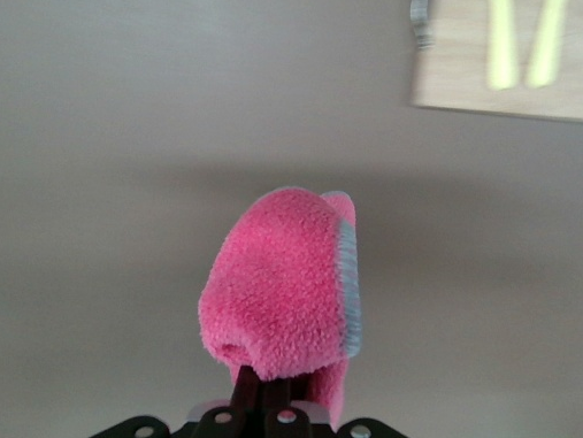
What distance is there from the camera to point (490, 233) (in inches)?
22.31

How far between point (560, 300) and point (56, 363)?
0.665 m

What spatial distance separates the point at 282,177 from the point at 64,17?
0.896ft

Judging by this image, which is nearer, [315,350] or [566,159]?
[315,350]

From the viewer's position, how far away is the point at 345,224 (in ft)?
0.510

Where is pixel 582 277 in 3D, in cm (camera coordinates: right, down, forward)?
(39.7, 8.0, 60.3)

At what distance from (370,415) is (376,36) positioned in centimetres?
50.2

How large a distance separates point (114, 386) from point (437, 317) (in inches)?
16.91

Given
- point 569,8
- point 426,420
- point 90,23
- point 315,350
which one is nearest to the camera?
point 315,350

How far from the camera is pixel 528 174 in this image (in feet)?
1.796

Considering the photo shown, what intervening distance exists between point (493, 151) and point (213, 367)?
0.442 meters

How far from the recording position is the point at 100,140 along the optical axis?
47.5 cm

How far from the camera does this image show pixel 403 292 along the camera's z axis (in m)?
0.578

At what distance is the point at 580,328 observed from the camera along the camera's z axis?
2.060 ft

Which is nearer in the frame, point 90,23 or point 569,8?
point 90,23

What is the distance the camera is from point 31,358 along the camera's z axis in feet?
1.771

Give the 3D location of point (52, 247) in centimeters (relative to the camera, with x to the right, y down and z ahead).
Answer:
(-27.1, 3.2, 50.3)

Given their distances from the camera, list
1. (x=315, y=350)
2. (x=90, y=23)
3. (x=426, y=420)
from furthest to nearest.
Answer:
(x=426, y=420) → (x=90, y=23) → (x=315, y=350)

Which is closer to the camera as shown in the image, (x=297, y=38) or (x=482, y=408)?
(x=297, y=38)

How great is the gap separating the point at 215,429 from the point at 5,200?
0.474 metres

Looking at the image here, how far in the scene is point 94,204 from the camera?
49.5cm

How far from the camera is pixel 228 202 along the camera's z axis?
1.687ft

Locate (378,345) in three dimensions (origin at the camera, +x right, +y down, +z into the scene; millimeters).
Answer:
(117, 170, 598)
